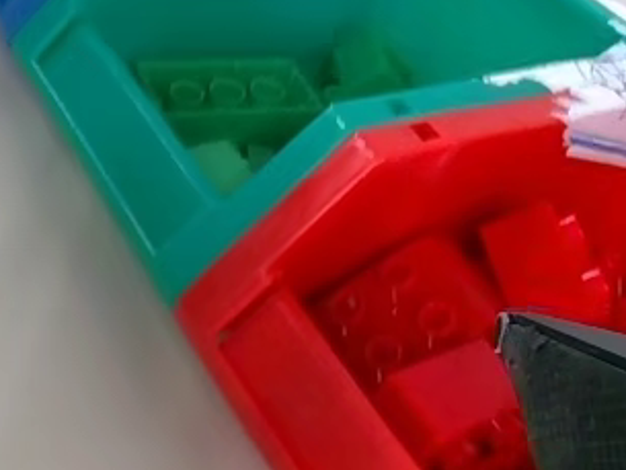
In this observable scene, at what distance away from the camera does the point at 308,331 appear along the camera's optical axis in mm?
196

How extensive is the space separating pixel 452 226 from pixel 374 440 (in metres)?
0.074

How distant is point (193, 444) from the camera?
21.5 cm

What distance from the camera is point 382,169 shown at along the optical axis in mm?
197

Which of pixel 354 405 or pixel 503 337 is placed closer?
pixel 503 337

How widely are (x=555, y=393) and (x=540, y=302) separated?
13.4 cm

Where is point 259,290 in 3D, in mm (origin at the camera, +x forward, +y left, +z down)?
(198, 13, 13)

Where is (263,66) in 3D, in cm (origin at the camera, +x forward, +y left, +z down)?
(29.7, 1.8, -6.1)

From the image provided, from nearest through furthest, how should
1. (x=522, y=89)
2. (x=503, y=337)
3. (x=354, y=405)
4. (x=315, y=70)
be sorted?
(x=503, y=337)
(x=354, y=405)
(x=522, y=89)
(x=315, y=70)

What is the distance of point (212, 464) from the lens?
0.212 m

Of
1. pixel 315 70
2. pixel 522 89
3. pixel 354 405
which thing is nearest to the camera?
pixel 354 405

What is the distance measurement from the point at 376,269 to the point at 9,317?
10.6 cm

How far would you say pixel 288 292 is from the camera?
0.202 meters

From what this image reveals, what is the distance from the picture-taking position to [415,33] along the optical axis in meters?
0.334

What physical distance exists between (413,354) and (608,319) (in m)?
0.057

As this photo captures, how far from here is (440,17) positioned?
32.6 centimetres

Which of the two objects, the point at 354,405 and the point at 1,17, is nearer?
the point at 354,405

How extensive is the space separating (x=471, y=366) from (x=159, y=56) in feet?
0.511

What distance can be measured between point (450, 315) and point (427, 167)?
39mm

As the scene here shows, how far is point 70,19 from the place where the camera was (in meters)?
0.251

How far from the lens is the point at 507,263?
227 mm

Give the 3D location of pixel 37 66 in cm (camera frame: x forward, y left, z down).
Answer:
(25.5, 8.9, -5.5)
